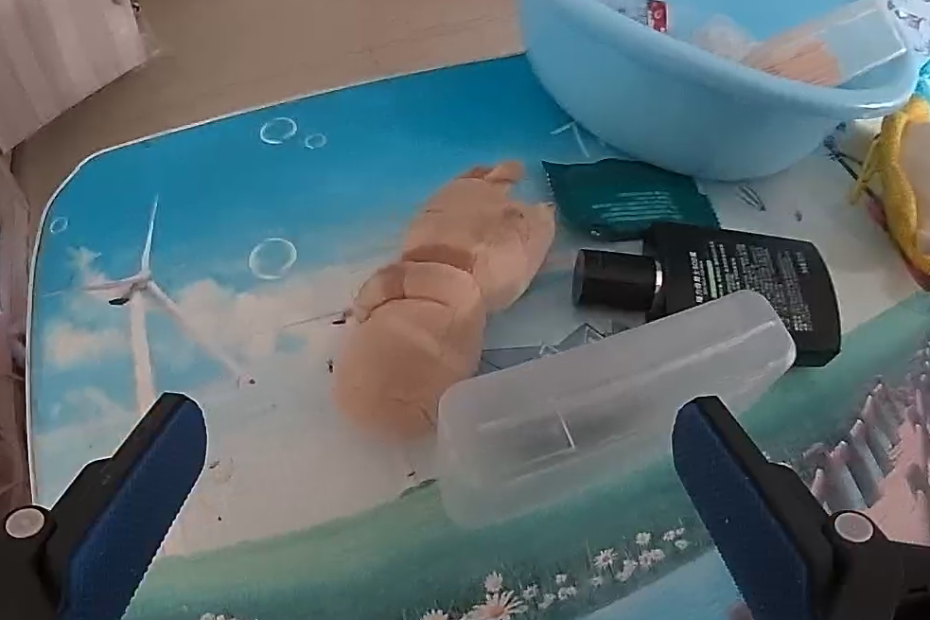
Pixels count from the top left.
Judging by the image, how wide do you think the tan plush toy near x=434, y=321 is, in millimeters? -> approx. 38 mm
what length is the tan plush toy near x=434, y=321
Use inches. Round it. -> approx. 4 in
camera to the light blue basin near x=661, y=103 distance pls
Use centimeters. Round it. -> approx. 23 cm
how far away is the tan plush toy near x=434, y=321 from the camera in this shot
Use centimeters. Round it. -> approx. 18 cm
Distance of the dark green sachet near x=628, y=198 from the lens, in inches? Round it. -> approx. 10 in
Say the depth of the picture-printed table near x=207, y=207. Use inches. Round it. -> approx. 10 in
